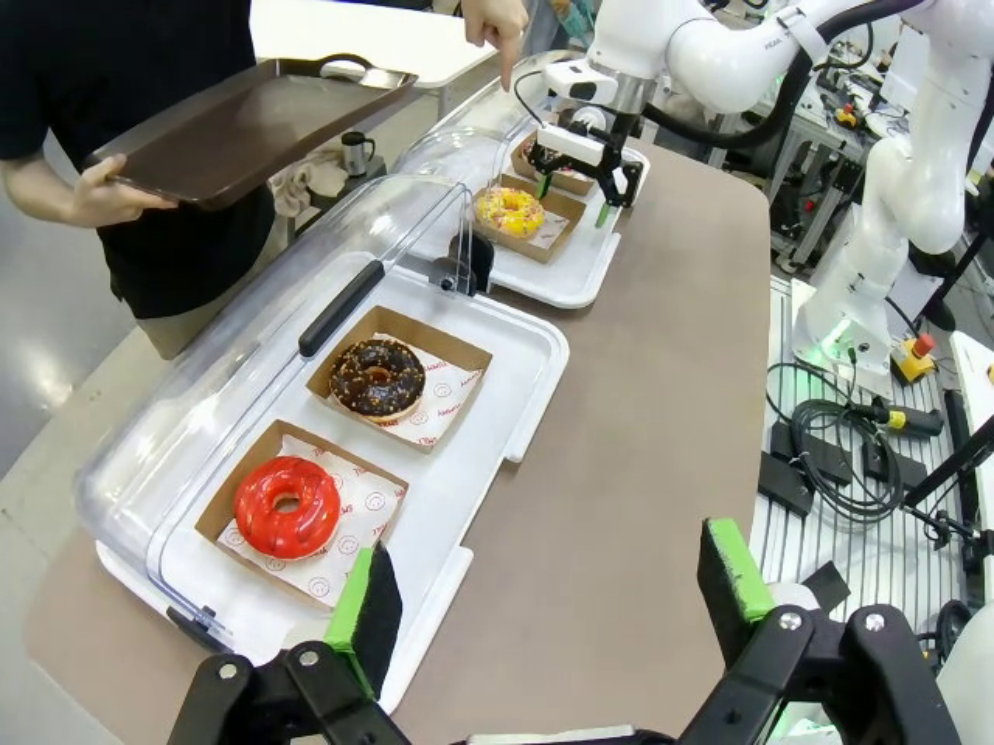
Query: Panning which way, left or right, would be a mistake if you want the red donut at (295, 534) centred in the shot?
Result: Right
Query: The red donut at (295, 534) gets reached by a sideways scan starting at the image centre if the scan goes which way, left or right?
Result: Left
